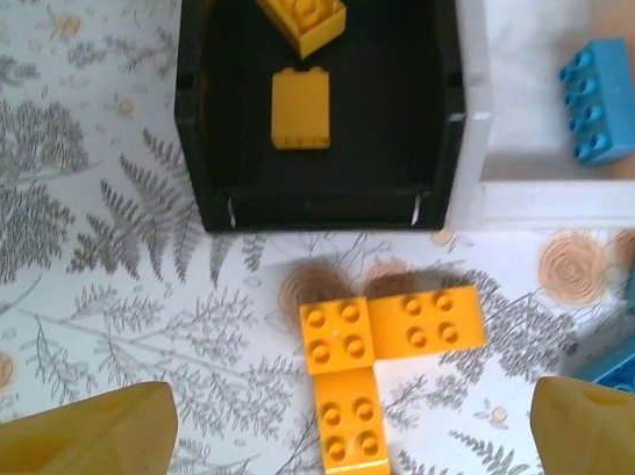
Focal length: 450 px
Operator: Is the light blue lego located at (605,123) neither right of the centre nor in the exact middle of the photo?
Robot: no
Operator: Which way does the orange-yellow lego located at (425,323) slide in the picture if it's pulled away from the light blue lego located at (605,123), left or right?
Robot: left
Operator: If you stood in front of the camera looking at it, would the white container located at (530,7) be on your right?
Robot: no
